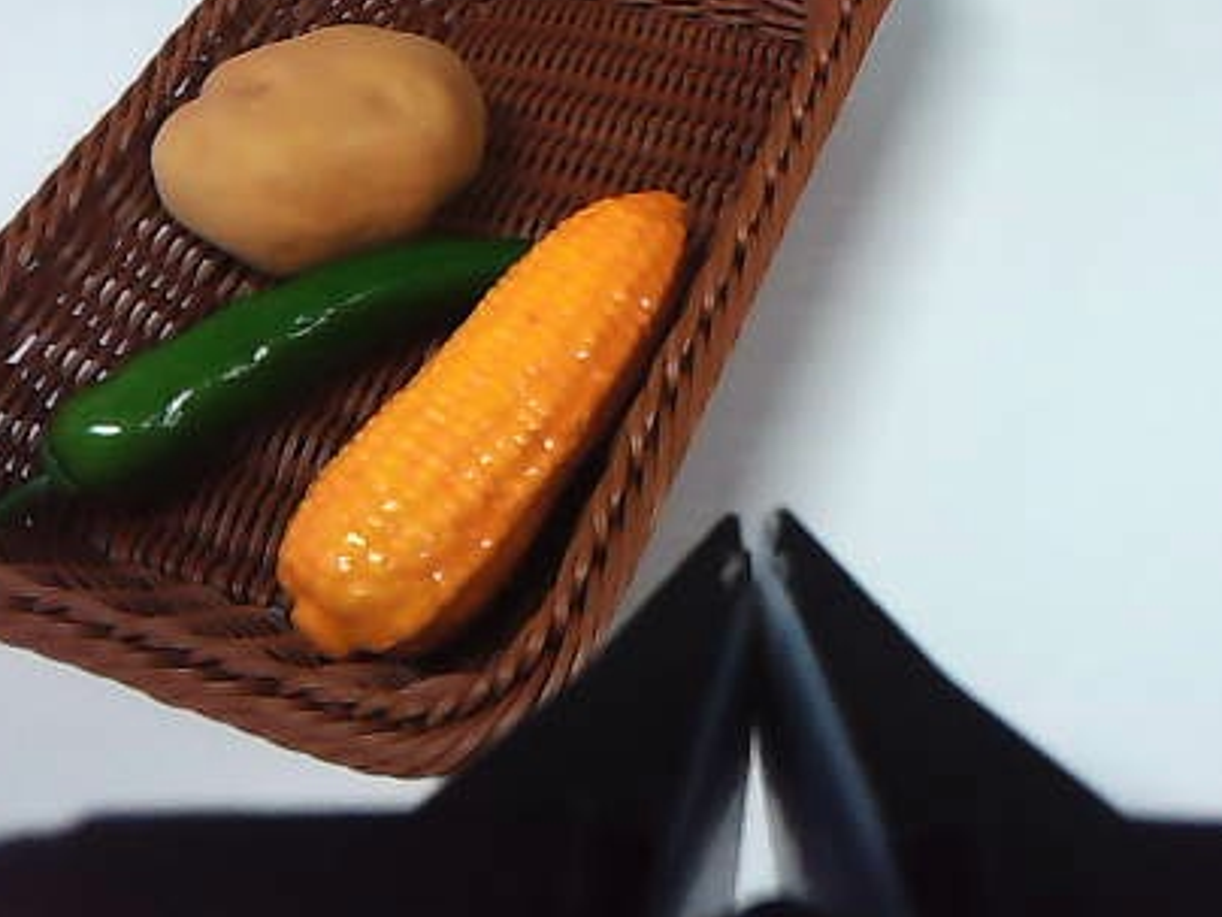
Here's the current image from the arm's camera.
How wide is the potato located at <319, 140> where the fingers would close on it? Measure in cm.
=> 6.1 cm.
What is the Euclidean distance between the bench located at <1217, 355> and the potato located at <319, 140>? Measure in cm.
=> 25.0 cm.
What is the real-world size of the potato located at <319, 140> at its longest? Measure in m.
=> 0.090 m.
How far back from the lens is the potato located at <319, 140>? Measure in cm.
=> 35.8 cm.
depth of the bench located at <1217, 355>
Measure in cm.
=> 37.8 cm.
